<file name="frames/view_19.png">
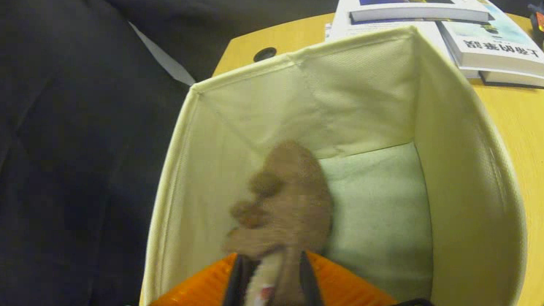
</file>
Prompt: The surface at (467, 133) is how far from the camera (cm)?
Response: 9.8 centimetres

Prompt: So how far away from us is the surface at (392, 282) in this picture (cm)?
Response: 16.6 centimetres

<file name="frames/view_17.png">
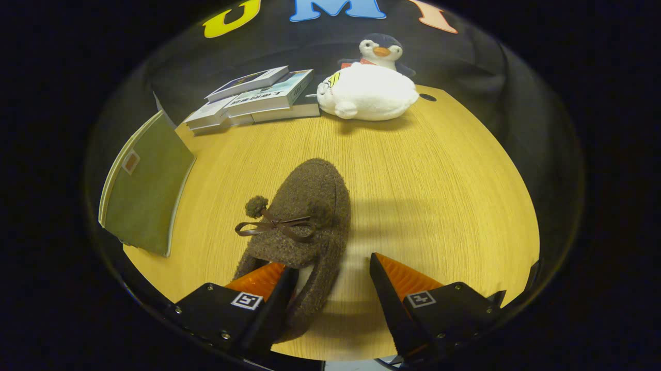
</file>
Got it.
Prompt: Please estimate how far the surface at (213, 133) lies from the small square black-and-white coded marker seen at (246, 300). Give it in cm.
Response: 49.2 centimetres

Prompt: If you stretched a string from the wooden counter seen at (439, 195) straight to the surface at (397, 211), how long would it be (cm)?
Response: 6.9 centimetres

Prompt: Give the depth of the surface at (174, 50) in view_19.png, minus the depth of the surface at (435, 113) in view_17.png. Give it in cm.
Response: 39.5 centimetres

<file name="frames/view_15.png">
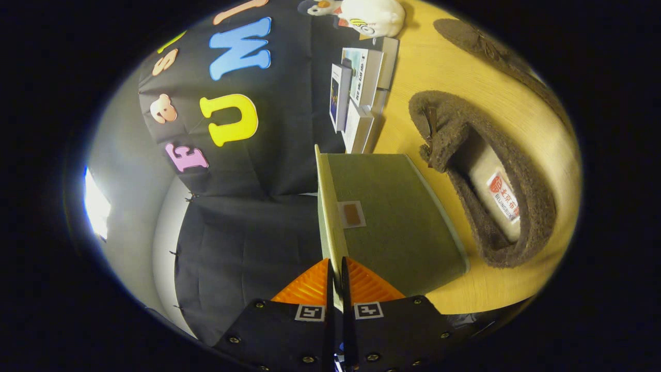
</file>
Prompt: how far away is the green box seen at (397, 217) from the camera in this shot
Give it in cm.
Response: 20.1 centimetres

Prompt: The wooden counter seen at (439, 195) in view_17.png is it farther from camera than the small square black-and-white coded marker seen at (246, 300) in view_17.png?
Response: Yes

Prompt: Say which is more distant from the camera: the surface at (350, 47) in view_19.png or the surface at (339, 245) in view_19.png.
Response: The surface at (339, 245) in view_19.png

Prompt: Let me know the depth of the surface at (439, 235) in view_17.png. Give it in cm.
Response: 17.3 centimetres

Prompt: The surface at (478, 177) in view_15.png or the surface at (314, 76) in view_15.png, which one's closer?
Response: The surface at (478, 177) in view_15.png

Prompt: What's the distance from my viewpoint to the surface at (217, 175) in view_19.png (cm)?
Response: 18.9 centimetres

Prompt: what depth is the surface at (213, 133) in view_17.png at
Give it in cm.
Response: 35.9 centimetres

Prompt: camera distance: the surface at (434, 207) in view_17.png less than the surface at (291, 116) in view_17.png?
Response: Yes

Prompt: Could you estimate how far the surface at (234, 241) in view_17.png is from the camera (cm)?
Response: 19.3 centimetres

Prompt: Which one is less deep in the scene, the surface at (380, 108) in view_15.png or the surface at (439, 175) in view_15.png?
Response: The surface at (439, 175) in view_15.png

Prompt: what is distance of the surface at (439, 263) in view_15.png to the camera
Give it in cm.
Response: 16.0 centimetres

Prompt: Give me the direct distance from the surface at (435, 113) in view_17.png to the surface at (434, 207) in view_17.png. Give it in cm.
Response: 30.3 centimetres

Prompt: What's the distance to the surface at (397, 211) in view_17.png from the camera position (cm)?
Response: 19.8 centimetres

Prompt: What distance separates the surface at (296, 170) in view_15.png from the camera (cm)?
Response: 100.5 centimetres

